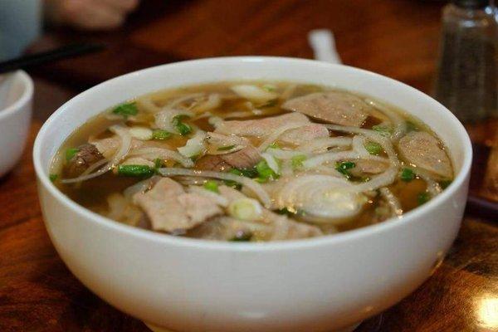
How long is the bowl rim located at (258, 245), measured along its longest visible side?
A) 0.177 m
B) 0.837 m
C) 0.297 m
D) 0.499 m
A) 0.177 m
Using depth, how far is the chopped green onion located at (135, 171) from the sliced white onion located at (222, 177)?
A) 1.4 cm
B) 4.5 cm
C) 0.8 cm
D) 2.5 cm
B) 4.5 cm
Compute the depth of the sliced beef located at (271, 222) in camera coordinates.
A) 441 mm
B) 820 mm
A) 441 mm
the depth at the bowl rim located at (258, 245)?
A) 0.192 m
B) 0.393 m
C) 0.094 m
B) 0.393 m
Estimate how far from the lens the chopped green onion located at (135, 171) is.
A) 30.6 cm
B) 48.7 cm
B) 48.7 cm
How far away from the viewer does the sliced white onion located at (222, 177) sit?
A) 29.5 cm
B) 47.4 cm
B) 47.4 cm
